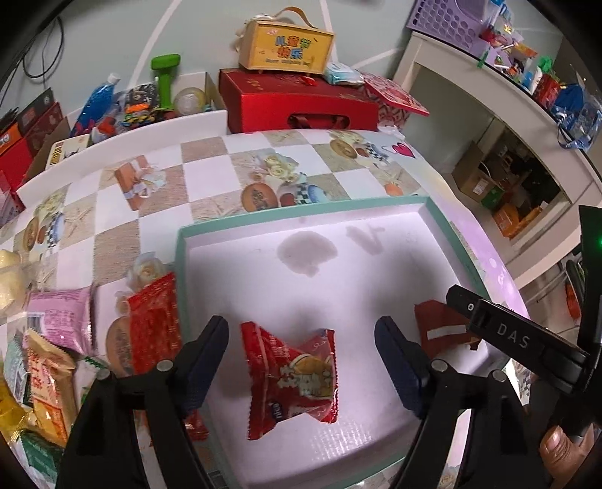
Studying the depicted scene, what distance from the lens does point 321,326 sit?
0.603 feet

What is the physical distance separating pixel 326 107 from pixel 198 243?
386 millimetres

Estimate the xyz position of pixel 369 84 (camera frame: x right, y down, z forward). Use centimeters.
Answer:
(17.7, -44.2, 44.5)

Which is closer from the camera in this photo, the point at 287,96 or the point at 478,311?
the point at 478,311

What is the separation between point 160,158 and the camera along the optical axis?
244 mm

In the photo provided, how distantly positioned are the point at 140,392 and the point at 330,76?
2.082 feet

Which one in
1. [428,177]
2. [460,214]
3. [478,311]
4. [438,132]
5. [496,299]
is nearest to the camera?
[478,311]

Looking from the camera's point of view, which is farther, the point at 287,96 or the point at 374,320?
the point at 287,96

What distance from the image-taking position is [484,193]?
1.23 m

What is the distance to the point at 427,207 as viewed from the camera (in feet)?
0.87

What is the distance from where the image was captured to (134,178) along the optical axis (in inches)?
8.63

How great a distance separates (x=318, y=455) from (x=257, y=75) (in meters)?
0.64

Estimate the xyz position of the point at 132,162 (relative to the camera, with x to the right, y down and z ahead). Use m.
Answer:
(-0.226, -0.130, 0.231)

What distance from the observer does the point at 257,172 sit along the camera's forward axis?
266 mm

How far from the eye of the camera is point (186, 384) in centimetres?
6.4

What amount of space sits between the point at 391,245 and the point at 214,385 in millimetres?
219

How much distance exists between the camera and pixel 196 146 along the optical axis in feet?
0.88
